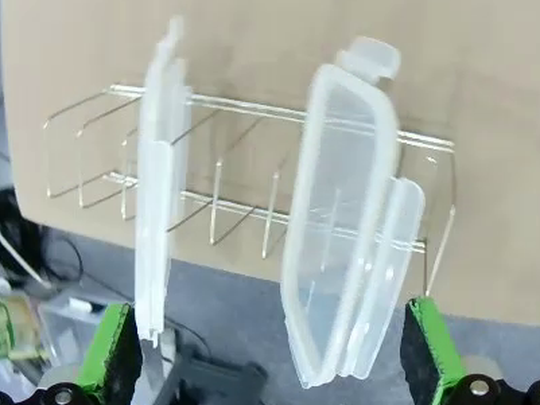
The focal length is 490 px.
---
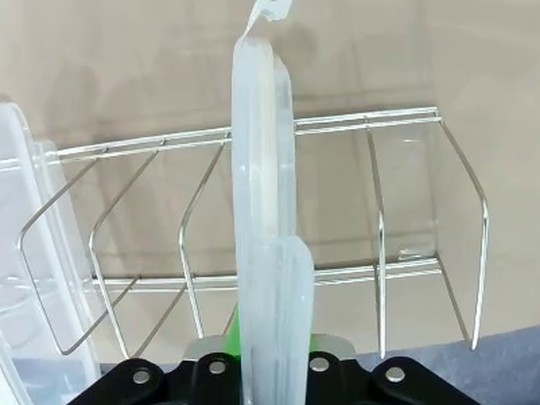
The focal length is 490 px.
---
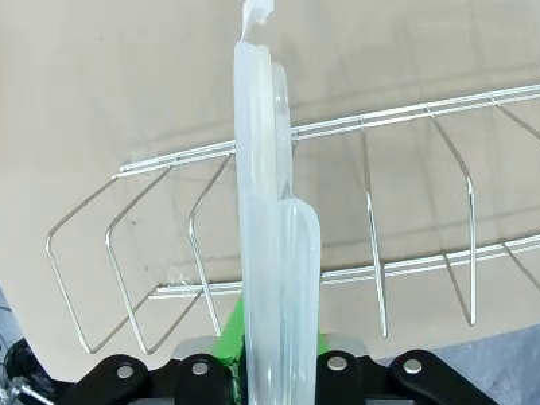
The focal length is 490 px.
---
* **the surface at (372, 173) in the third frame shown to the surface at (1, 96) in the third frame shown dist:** 25cm.
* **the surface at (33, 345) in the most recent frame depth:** 37cm.
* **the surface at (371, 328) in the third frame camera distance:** 31cm.
